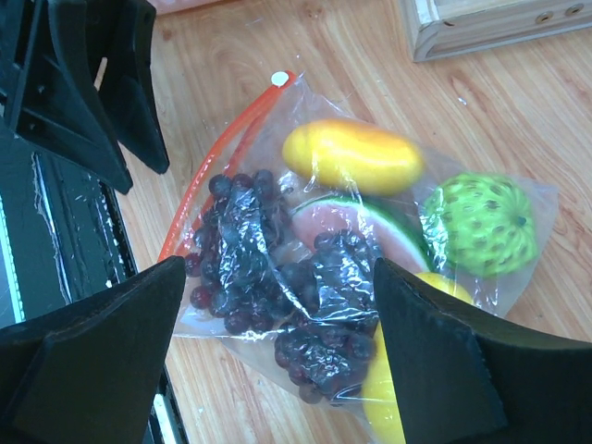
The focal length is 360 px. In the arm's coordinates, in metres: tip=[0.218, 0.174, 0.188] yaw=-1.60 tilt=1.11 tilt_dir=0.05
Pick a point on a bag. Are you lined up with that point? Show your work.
Bag: pixel (305, 193)
Spot straight below the gripper: (304, 282)
Error right in the image ≈ -0.002 m
Error up in the image ≈ 0.068 m
Image right, in the arm's axes = (cos(yaw), sin(yaw)) = (cos(-1.60), sin(-1.60)) = (-0.029, -1.000)
Image up, in the arm's axes = (-sin(yaw), cos(yaw)) = (1.000, -0.029)
Move = error right · image right + error up · image up = -0.002 · (-0.029, -1.000) + 0.068 · (1.000, -0.029) = (0.068, 0.000) m
Goal = tip + move = (0.218, 0.174) + (0.068, 0.000) = (0.286, 0.174) m
Length of the move = √(0.068² + 0.000²) = 0.068 m
Lined up (within 0.02 m)? 0.068 ≥ 0.02, so no
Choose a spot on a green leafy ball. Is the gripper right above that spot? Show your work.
Green leafy ball: pixel (477, 222)
Spot straight below the gripper: (304, 282)
Error right in the image ≈ 0.111 m
Error up in the image ≈ 0.037 m
Image right, in the arm's axes = (cos(yaw), sin(yaw)) = (cos(-1.60), sin(-1.60)) = (-0.029, -1.000)
Image up, in the arm's axes = (-sin(yaw), cos(yaw)) = (1.000, -0.029)
Move = error right · image right + error up · image up = 0.111 · (-0.029, -1.000) + 0.037 · (1.000, -0.029) = (0.034, -0.112) m
Goal = tip + move = (0.218, 0.174) + (0.034, -0.112) = (0.252, 0.062) m
Length of the move = √(0.034² + (-0.112)²) = 0.117 m
Lined up (within 0.02 m)? 0.117 ≥ 0.02, so no
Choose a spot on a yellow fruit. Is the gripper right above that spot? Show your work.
Yellow fruit: pixel (346, 153)
Spot straight below the gripper: (304, 282)
Error right in the image ≈ 0.029 m
Error up in the image ≈ 0.095 m
Image right, in the arm's axes = (cos(yaw), sin(yaw)) = (cos(-1.60), sin(-1.60)) = (-0.029, -1.000)
Image up, in the arm's axes = (-sin(yaw), cos(yaw)) = (1.000, -0.029)
Move = error right · image right + error up · image up = 0.029 · (-0.029, -1.000) + 0.095 · (1.000, -0.029) = (0.094, -0.032) m
Goal = tip + move = (0.218, 0.174) + (0.094, -0.032) = (0.312, 0.142) m
Length of the move = √(0.094² + (-0.032)²) = 0.099 m
Lined up (within 0.02 m)? 0.099 ≥ 0.02, so no
